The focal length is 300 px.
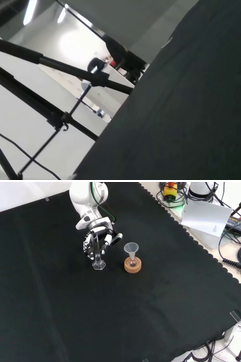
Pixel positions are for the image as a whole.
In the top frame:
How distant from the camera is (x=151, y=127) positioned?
1.174ft

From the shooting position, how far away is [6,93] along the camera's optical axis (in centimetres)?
213.8

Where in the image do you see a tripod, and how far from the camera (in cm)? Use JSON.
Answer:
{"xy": [32, 96], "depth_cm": 82.6}

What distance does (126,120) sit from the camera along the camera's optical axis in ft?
1.629

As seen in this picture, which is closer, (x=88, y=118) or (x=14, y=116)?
(x=14, y=116)

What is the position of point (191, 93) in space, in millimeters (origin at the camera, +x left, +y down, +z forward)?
(-76, 4, 321)

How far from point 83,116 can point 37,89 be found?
23.55 inches

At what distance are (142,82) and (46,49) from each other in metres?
5.654

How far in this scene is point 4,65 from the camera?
2352mm

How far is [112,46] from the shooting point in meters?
3.455

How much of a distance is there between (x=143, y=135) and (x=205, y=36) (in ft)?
0.644

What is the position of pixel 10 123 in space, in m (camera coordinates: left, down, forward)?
(0.760, 0.231, 2.066)

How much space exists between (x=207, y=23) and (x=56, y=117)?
1.609ft

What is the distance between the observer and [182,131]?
270mm

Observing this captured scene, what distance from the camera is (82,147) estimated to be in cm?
223.2

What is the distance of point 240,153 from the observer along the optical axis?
0.578 feet

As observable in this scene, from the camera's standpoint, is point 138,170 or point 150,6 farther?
point 150,6

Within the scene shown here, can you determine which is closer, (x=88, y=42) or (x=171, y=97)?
(x=171, y=97)
